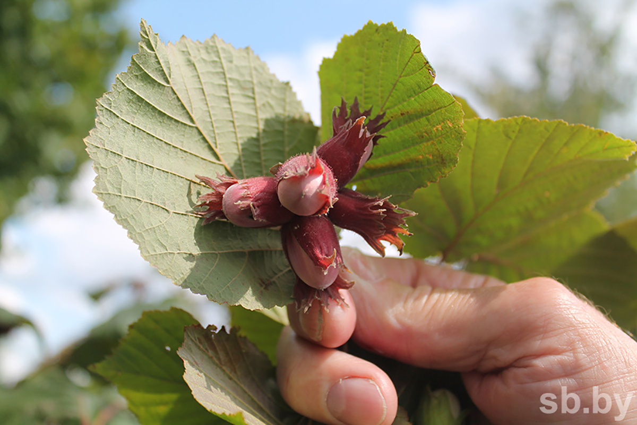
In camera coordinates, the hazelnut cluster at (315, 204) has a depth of 15 centimeters.
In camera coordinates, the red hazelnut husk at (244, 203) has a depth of 15 centimeters.
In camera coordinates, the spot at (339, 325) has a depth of 18 centimeters.
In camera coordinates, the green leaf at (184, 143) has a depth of 18 centimeters.
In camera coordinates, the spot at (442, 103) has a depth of 17 centimeters.
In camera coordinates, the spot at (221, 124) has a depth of 19 centimeters.
